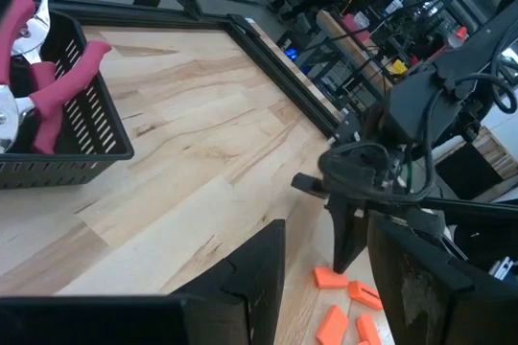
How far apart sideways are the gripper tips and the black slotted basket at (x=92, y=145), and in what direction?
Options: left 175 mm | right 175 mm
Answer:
left 175 mm
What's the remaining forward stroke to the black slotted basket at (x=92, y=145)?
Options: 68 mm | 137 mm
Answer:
137 mm
